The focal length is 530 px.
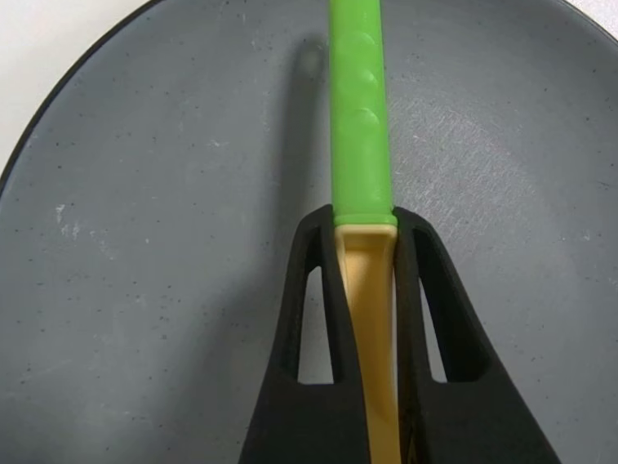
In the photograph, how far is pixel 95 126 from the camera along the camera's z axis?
159mm

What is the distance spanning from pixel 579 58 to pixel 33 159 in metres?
0.170

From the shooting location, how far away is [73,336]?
0.158m

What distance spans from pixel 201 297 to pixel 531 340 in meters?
0.109

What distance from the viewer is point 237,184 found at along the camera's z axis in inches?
6.71

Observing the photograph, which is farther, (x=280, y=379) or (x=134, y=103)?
(x=134, y=103)

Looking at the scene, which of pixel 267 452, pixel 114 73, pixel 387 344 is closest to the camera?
pixel 267 452

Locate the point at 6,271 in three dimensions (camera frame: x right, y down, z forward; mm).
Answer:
(-86, 11, 150)

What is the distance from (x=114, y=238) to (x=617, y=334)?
16.5cm

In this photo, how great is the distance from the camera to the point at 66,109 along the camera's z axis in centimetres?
15.4

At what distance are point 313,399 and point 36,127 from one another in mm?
121

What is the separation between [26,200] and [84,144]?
0.91 inches

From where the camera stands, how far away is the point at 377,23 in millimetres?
132

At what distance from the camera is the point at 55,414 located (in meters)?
0.152

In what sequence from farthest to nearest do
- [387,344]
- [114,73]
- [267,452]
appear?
[114,73], [387,344], [267,452]

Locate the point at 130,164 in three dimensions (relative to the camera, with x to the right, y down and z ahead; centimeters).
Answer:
(-5.5, -2.1, 16.4)

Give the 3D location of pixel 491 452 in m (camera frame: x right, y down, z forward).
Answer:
(0.024, 0.029, 0.070)

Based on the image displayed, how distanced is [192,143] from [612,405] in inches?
6.31

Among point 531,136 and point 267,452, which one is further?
point 531,136

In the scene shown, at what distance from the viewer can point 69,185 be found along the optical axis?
0.158 m

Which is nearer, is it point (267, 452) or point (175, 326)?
point (267, 452)

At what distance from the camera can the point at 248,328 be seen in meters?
0.167

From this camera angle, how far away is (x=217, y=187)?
0.170m
